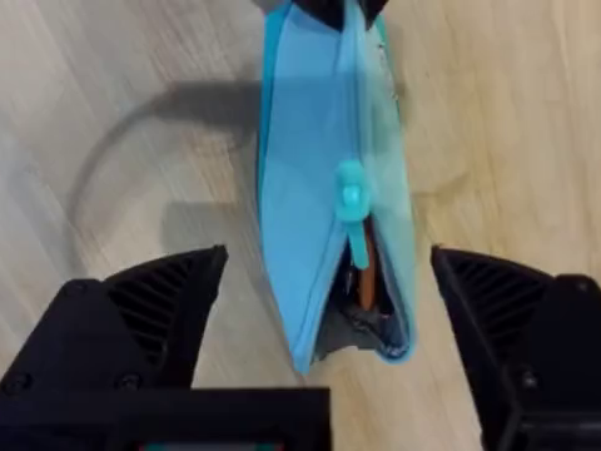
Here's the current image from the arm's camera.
Operator: So how far is the orange pen at (362, 278) from the pencil pouch at (319, 188) (centimetres)? Answer in JSON.
Robot: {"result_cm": 6.4}
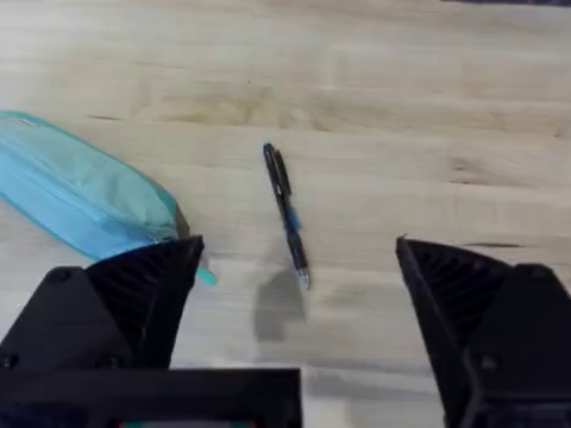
Operator: So how far is the black pen at (287, 214) from the spot at pixel (209, 89) (centimetres)? Answer in JSON.
Robot: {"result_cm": 15.8}
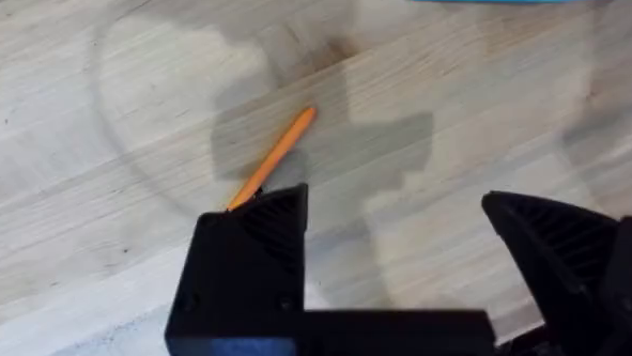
Operator: So how far is the orange pen at (275, 155) from the spot at pixel (321, 296) (centimetres)? Answer in JSON.
Robot: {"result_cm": 14.8}
